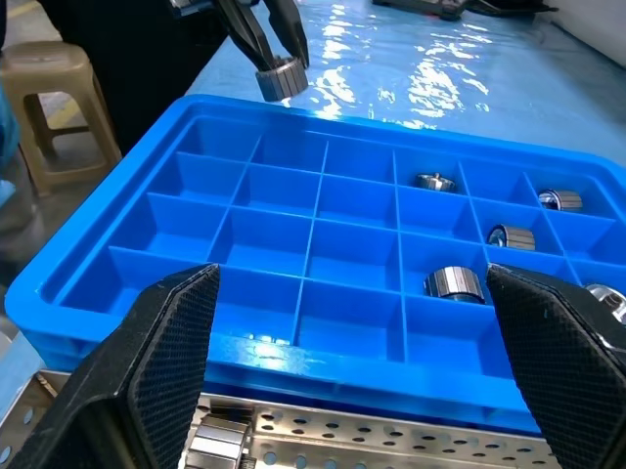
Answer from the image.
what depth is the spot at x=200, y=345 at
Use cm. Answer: 8.7cm
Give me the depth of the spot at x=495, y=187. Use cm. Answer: 32.2cm
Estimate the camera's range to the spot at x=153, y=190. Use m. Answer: 0.257m
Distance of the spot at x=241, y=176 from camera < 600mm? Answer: yes
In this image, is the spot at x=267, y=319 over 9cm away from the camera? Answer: yes
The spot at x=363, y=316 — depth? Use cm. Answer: 22.4cm
